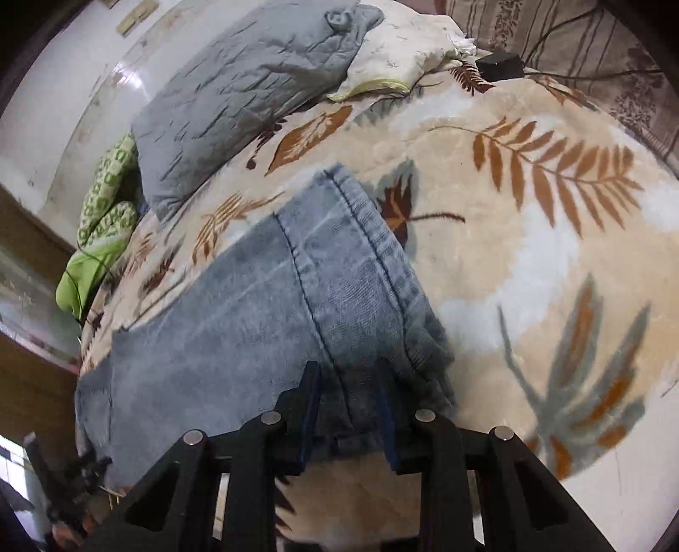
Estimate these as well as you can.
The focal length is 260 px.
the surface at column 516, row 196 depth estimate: 5.3 inches
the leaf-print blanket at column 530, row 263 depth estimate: 4.6 inches
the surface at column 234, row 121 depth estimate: 14.6 inches
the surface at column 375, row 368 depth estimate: 4.4 inches
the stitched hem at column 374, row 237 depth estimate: 5.8 inches
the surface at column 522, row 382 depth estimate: 3.8 inches
